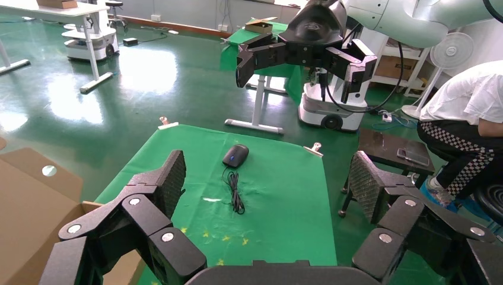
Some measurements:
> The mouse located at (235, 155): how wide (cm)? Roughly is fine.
~6 cm.
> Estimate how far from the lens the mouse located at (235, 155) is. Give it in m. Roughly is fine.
~0.81 m.
